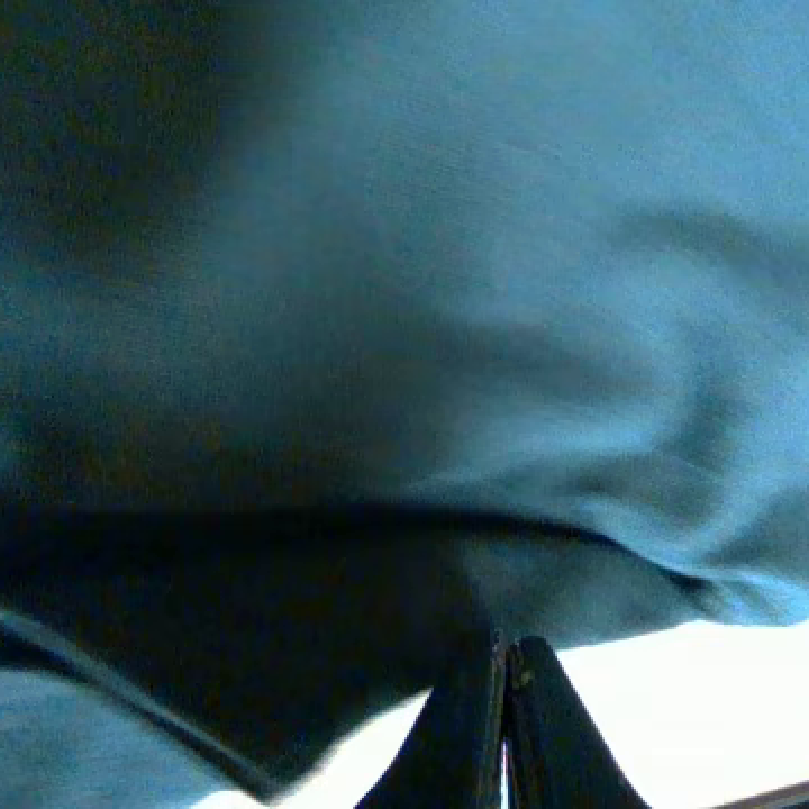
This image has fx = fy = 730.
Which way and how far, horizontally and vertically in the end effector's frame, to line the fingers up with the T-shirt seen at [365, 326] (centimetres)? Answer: Go 1.9 cm to the left and 3.7 cm up.
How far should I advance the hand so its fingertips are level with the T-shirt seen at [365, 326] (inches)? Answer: I'd say 1.0 in.
